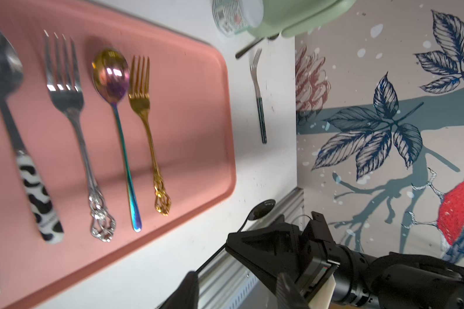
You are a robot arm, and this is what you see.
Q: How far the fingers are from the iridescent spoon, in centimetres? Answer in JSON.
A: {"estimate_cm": 23.6}
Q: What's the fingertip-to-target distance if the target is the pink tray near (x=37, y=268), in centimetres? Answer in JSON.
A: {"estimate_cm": 22.5}
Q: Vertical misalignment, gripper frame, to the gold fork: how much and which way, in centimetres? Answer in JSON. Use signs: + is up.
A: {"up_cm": 5.8}
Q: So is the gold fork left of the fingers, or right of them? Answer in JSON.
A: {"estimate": "left"}
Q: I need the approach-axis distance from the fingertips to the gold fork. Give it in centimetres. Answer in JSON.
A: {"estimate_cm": 21.1}
